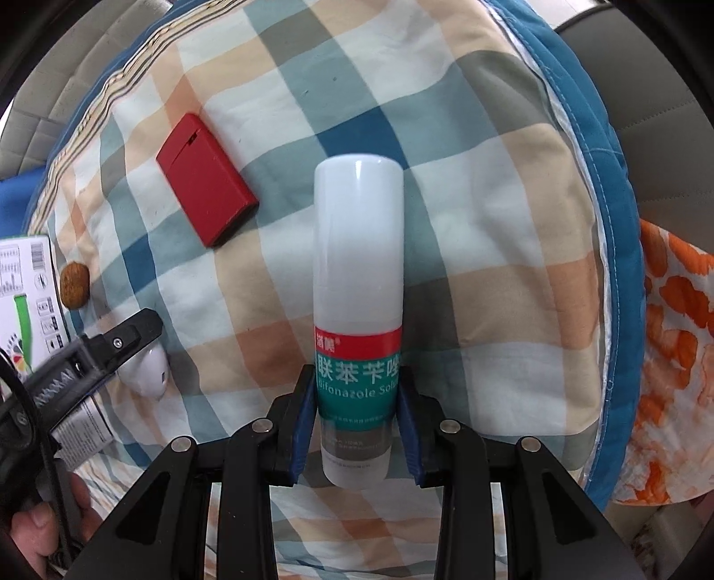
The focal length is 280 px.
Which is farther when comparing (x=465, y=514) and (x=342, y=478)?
(x=342, y=478)

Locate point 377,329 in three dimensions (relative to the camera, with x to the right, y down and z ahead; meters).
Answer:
(0.007, 0.009, 0.097)

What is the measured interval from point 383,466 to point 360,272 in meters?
0.090

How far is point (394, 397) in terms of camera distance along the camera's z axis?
0.107 metres

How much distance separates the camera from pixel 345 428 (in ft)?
0.338

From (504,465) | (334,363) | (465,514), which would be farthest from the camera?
(334,363)

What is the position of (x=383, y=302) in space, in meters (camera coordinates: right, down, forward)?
(0.009, -0.001, 0.097)

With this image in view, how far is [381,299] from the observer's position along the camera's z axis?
96mm

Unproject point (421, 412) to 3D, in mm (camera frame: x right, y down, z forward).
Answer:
(23, 39, 92)

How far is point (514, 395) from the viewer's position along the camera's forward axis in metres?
0.124

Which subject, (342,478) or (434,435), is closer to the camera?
(434,435)

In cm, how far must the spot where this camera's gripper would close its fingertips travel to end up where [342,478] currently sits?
5.0

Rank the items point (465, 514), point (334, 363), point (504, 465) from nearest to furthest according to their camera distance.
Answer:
point (465, 514)
point (504, 465)
point (334, 363)

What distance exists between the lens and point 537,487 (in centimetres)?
5.1

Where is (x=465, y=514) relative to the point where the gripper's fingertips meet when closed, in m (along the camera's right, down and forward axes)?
(0.024, 0.013, -0.083)

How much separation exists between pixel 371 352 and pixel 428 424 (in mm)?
33

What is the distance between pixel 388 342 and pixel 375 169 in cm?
6.2

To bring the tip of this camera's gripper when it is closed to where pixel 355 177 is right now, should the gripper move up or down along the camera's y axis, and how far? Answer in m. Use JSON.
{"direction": "up", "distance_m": 0.079}

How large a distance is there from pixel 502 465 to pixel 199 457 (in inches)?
3.81

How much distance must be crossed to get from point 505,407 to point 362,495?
0.415ft

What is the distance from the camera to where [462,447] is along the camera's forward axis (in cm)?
7.0

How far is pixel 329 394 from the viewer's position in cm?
10.3

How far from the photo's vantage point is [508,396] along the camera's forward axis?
0.125 m

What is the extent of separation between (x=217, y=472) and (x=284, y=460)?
0.024 m

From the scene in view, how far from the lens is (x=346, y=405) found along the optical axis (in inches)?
3.96

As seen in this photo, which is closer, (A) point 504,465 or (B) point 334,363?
(A) point 504,465

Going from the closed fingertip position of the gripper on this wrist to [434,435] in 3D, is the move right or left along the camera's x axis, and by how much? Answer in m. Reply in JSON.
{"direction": "right", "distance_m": 0.024}
